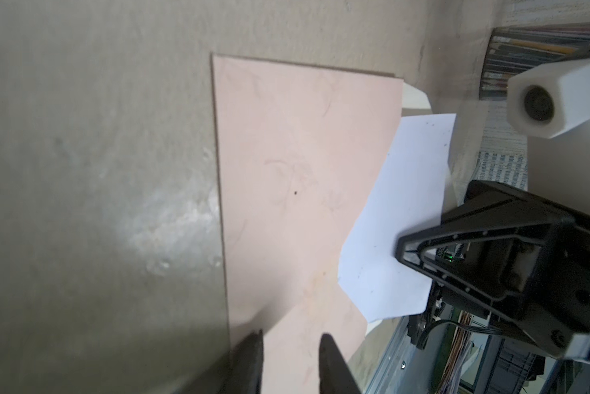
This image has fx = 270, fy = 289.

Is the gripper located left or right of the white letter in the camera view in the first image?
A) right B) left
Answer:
B
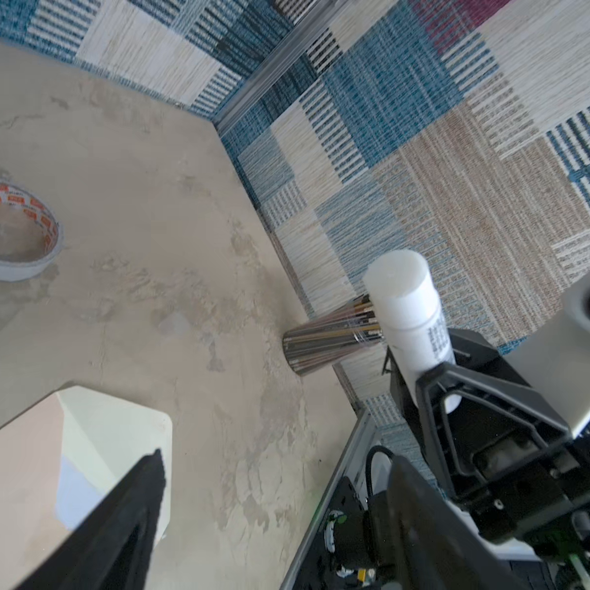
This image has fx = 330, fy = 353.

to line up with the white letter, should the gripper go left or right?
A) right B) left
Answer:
B
